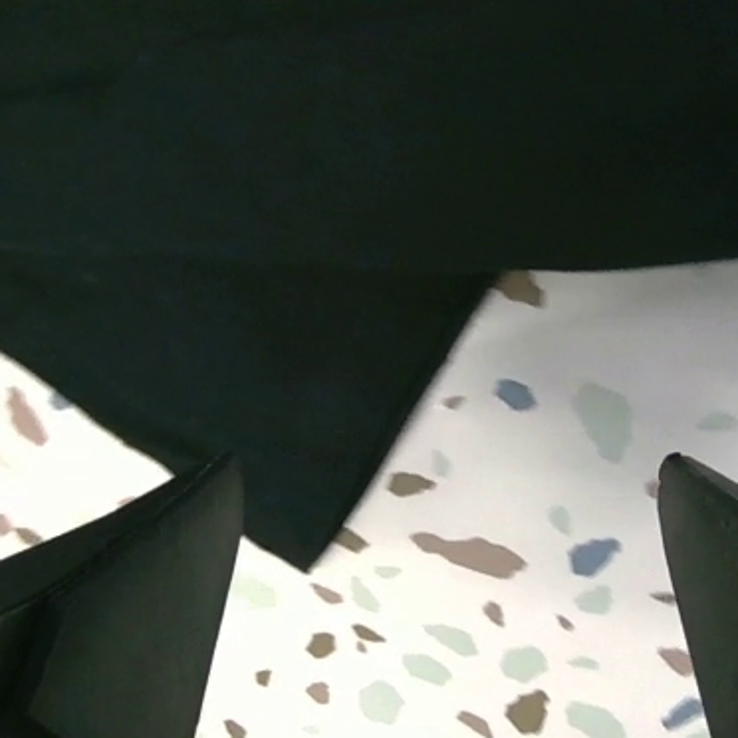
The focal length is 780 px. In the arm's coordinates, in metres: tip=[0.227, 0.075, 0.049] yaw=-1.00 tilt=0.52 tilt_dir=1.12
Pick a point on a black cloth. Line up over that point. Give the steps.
Black cloth: at (177, 100)
Going straight down, the gripper lands at: (503, 383)
Error right in the image ≈ -0.073 m
Error up in the image ≈ 0.064 m
Image right, in the arm's axes = (cos(yaw), sin(yaw)) = (cos(-1.00), sin(-1.00)) = (0.540, -0.841)
Image up, in the arm's axes = (-sin(yaw), cos(yaw)) = (0.841, 0.540)
Move = error right × image right + error up × image up = -0.073 × (0.540, -0.841) + 0.064 × (0.841, 0.540) = (0.014, 0.096) m
Goal = tip + move = (0.227, 0.075) + (0.014, 0.096) = (0.241, 0.171) m
Distance to move = √(0.014² + 0.096²) = 0.097 m
Lined up to begin with (within 0.02 m)? 0.097 ≥ 0.02, so no
